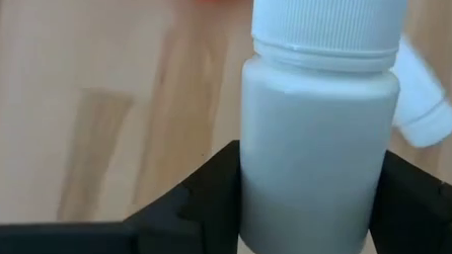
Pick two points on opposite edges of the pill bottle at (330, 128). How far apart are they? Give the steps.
Real size ≈ 3.5 cm
Edges: (243, 121), (389, 134)
Size in the image = √((389 - 243)² + (134 - 121)²) = 147 px
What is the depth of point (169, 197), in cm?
6.8
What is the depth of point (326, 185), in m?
0.075
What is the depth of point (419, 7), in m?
0.243
